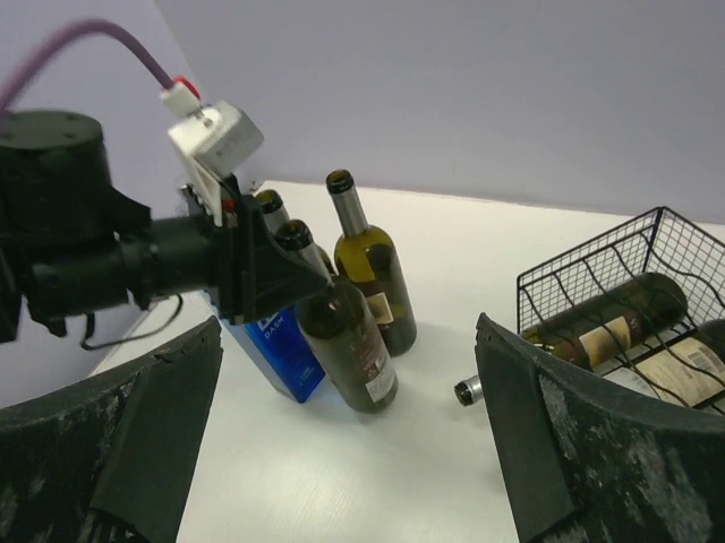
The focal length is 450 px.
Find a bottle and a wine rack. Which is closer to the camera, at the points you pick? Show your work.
Bottle: pixel (335, 321), depth ≈ 42.6 cm
Wine rack: pixel (673, 246), depth ≈ 64.5 cm
Comparison: 42.6 < 64.5
Closer to the camera: bottle
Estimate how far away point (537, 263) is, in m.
0.69
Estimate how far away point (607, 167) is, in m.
0.67
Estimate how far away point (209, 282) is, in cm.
31.9
